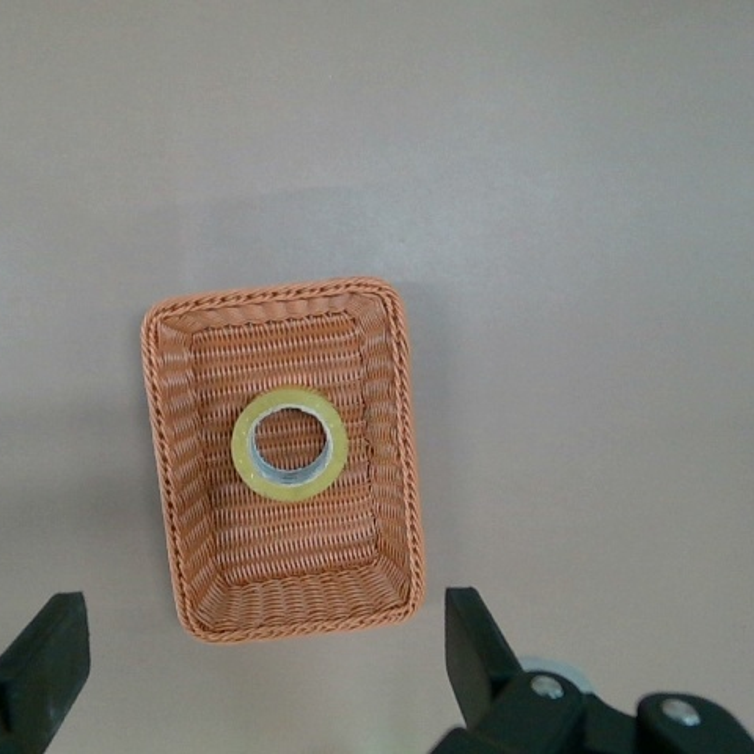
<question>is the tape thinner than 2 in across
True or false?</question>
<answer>False</answer>
